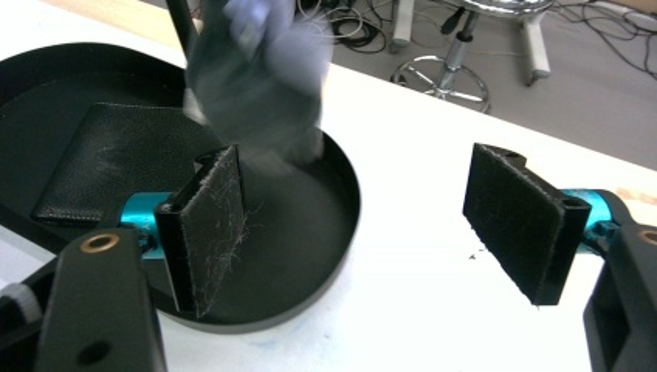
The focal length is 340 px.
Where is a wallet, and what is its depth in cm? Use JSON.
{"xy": [138, 143], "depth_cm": 23.4}
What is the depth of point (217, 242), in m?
0.089
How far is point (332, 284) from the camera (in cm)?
20.5
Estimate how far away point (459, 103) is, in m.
1.182
